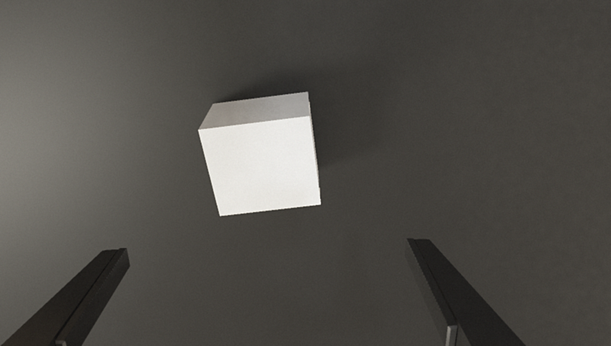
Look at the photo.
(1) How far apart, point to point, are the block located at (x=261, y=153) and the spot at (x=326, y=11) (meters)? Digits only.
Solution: 0.070
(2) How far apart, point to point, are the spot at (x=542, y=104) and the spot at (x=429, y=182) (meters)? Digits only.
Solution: 0.066
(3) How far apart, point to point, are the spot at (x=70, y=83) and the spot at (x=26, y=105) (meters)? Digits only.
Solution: 0.027
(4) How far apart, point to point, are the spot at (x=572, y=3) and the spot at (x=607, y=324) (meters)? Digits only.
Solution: 0.208
